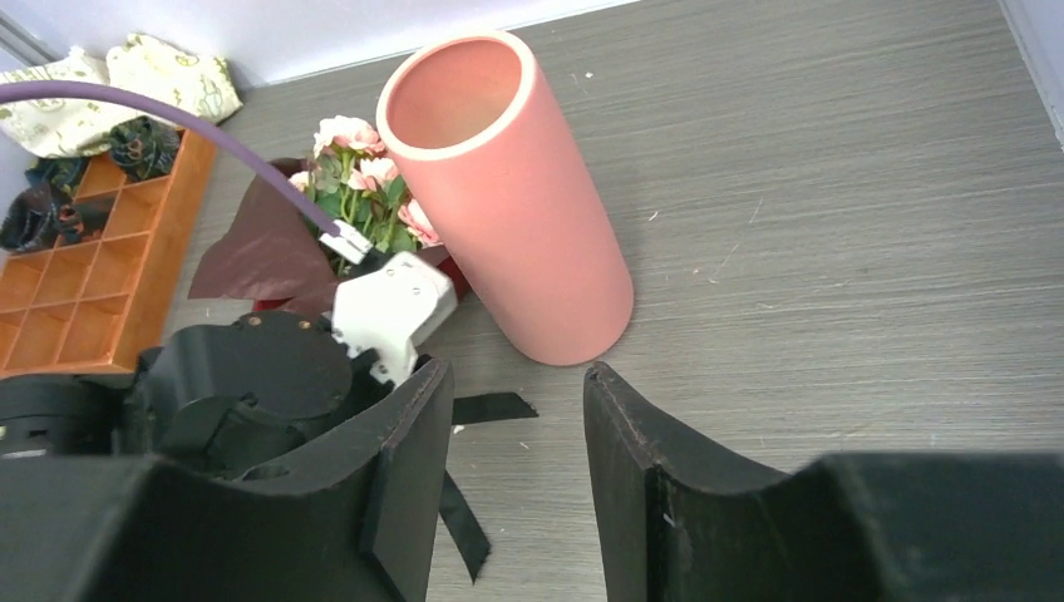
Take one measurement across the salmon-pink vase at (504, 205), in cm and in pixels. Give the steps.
Actual span: about 9.4 cm
Opposite edges: (441, 237), (585, 165)
Apparent span = sqrt((585 - 441)^2 + (237 - 165)^2) = 161 px
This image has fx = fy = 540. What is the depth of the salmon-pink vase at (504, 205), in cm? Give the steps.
Depth = focal length * actual span / apparent span = 540 * 9.4 / 161 = 31.5 cm
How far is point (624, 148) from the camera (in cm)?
56.5
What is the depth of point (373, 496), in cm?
7.3
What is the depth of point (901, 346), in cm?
41.5
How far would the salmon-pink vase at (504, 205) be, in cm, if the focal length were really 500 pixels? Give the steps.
Depth = focal length * actual span / apparent span = 500 * 9.4 / 161 = 29.2 cm
